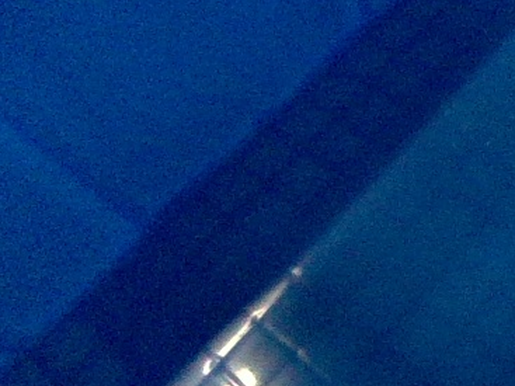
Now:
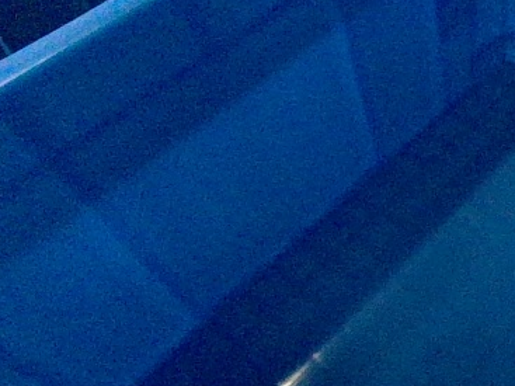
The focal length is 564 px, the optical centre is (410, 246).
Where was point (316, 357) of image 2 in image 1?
[295, 273]
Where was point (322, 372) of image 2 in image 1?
[303, 291]
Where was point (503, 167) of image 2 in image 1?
out of view
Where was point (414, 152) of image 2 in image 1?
[410, 9]
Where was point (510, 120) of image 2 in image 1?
out of view
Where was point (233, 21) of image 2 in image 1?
out of view
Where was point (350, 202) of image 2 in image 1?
[330, 76]
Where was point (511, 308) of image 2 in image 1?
out of view
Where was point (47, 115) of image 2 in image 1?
out of view
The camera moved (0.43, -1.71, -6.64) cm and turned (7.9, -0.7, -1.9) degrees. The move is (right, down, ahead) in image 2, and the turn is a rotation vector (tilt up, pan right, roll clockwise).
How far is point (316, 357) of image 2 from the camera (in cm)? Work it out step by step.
Same point in image 1: (295, 273)
Lens distortion: small
Corrected for the turn = (295, 273) rotated by (-7.9, 0.7, 1.9) degrees = (298, 348)
Disparity in x = 298 - 316 = -18 px
Pixels from centre = 298 - 410 = -112 px
Depth = (focal length * move right - pixels from centre * move ahead) / disparity = (564 * 0.43 - (-112) * (-6.64)) / (-18) = (242.52 - 743.68) / (-18) = -501.16 / (-18) = 27.8 cm
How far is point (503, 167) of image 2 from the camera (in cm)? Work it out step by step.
Same point in image 1: out of view, so can't triangulate
Estimated depth ~ 33.4 cm
